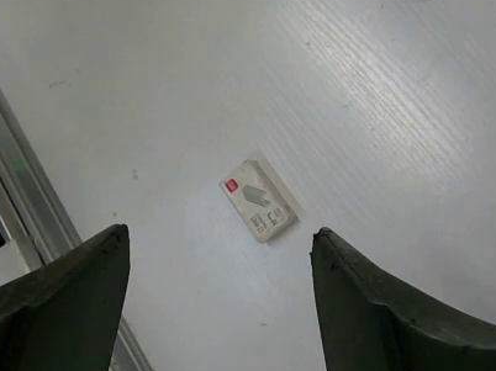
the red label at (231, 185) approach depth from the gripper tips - 14.3 centimetres
